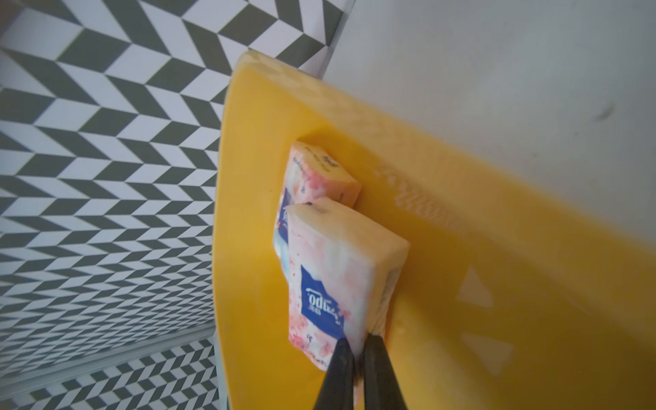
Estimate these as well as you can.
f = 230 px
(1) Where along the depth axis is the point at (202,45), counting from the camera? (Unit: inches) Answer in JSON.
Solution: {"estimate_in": 5.4}
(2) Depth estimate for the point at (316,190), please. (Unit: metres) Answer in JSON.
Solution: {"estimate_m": 0.103}
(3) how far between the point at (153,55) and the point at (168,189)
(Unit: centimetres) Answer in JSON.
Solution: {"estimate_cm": 11.7}
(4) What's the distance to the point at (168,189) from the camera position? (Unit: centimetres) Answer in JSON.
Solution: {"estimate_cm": 21.5}
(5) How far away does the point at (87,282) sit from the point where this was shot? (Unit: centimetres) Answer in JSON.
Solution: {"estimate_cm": 28.6}
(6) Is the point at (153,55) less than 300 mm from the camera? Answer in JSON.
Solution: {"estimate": true}
